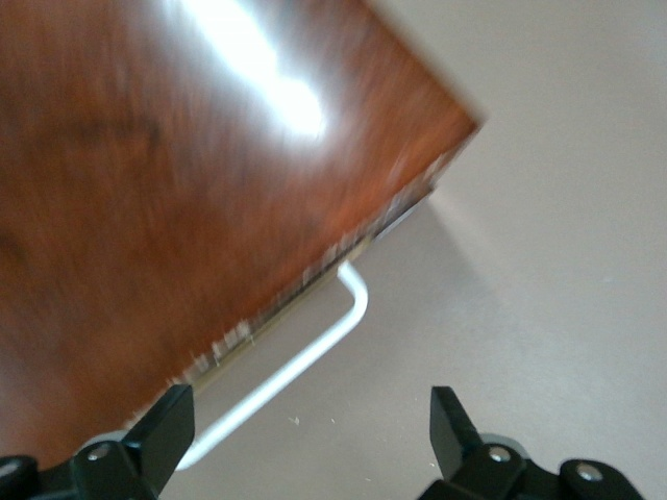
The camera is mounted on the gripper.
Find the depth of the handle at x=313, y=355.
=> Approx. 38.9 centimeters
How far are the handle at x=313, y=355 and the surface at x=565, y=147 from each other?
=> Approx. 30.9 centimeters
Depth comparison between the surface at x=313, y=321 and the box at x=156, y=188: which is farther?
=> The surface at x=313, y=321
